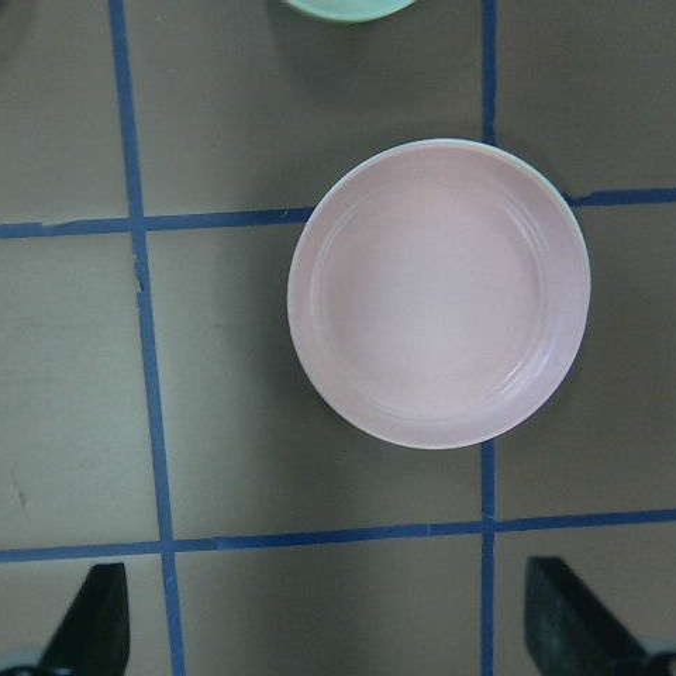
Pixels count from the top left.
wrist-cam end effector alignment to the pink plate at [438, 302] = 103 mm right, 50 mm up
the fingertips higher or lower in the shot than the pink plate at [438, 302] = lower
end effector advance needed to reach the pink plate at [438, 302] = 307 mm
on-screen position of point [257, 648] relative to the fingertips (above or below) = below
